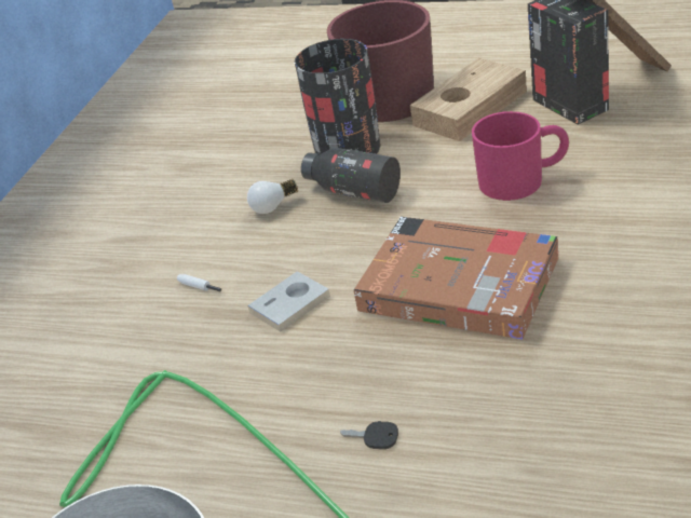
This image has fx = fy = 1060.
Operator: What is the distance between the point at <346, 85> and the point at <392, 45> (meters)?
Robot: 0.101
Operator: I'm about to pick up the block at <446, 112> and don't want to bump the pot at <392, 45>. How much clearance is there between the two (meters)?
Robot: 0.012
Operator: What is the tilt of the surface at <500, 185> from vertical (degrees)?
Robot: 2
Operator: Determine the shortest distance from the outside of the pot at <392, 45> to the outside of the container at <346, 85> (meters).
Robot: 0.017
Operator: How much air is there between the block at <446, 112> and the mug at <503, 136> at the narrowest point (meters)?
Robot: 0.072
